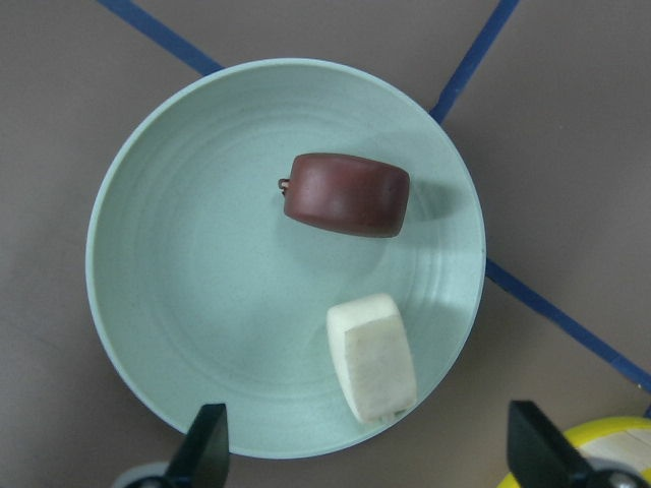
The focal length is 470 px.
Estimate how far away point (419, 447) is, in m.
0.281
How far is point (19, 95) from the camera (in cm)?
22.3
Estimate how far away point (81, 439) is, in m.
0.240
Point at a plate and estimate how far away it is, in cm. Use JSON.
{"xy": [214, 289], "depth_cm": 24.5}
